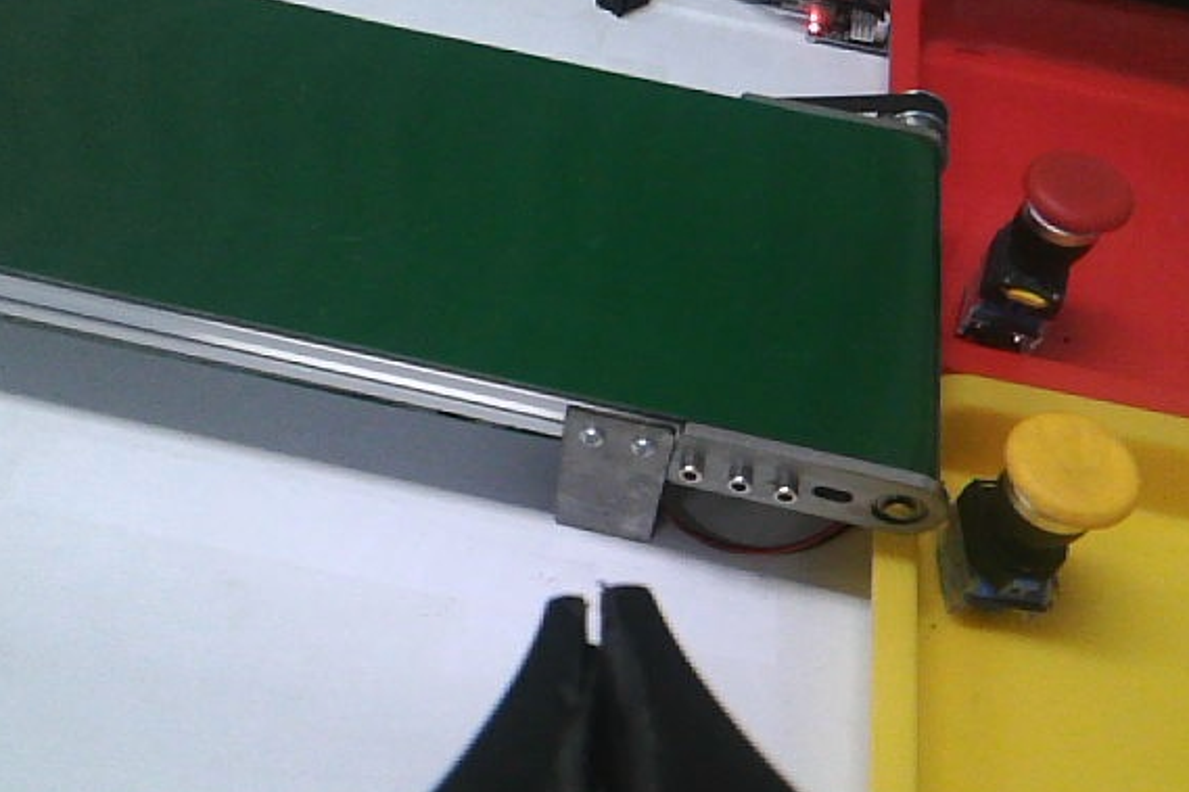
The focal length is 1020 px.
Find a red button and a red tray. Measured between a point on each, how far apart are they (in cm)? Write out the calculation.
Red button: pixel (1077, 191), depth ≈ 36.6 cm
Red tray: pixel (1039, 70), depth ≈ 52.5 cm
Difference across the image ≈ 10.7 cm
Depth difference = 52.5 − 36.6 = 15.9 cm
Straight-line distance = √(difference across the image² + depth difference²) = √(10.7² + 15.9²) = 19.2 cm
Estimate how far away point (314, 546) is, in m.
0.347
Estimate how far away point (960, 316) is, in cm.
42.4
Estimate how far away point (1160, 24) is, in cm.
50.2
